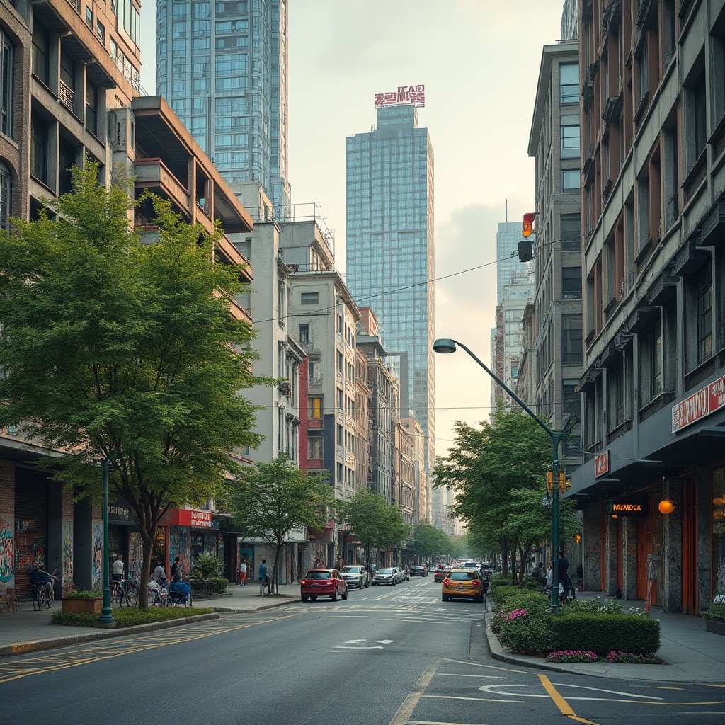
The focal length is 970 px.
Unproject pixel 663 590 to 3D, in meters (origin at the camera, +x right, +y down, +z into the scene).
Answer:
(9.76, 7.39, 31.39)

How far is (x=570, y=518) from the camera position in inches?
1596

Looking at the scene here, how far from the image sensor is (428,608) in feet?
132

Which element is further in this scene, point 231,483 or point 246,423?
point 231,483

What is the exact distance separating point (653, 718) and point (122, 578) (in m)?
29.5

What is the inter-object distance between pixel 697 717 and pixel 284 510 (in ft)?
129

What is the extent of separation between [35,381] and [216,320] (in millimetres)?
5236

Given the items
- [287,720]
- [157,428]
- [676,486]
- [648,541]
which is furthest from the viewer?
[648,541]

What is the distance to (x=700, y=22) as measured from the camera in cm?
2439

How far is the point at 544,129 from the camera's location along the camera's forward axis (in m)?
77.7

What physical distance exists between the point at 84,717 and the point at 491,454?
33.1 m

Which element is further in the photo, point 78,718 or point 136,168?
point 136,168

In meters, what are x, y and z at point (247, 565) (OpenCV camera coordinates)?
(-7.92, 13.96, 66.50)

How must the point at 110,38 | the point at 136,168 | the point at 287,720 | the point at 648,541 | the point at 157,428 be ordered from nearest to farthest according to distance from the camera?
the point at 287,720
the point at 157,428
the point at 648,541
the point at 136,168
the point at 110,38

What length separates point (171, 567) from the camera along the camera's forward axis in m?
43.1

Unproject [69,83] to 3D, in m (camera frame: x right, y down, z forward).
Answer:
(-11.66, -11.13, 38.50)

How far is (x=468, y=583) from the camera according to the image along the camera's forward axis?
46625 mm

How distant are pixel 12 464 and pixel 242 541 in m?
39.6

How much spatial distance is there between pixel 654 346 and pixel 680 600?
8111 mm

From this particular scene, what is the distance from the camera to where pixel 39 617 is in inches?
1121

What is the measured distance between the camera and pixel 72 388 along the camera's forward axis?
87.1ft

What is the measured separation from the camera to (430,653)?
20.2 metres

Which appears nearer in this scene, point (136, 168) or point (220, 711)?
point (220, 711)
